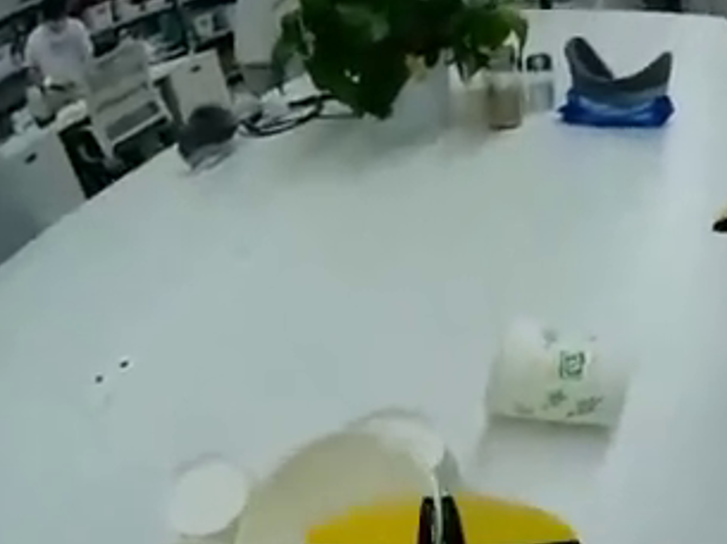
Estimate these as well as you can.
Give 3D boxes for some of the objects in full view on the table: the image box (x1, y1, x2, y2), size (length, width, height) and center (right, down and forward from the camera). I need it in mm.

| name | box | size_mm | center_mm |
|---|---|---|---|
| white paper cup | [486, 320, 629, 427] | [85, 41, 68] | [122, 77, 298] |

